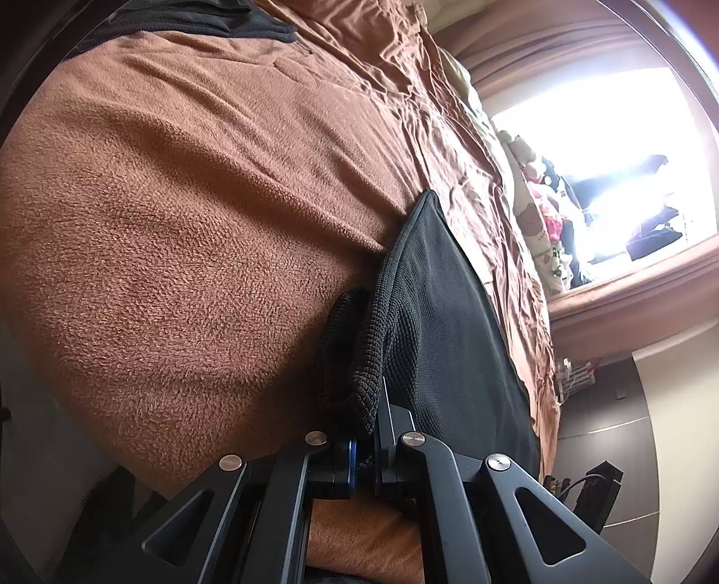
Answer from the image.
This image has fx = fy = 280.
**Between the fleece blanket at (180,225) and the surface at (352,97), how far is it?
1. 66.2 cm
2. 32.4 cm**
2. 32.4 cm

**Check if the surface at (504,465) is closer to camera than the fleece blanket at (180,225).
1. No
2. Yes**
2. Yes

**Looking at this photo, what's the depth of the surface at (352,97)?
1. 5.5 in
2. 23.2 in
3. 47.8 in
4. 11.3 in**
4. 11.3 in

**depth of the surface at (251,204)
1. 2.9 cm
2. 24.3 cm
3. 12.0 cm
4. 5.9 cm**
3. 12.0 cm

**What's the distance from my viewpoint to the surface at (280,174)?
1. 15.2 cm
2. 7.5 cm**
1. 15.2 cm

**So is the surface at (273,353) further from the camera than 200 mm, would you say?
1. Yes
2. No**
2. No

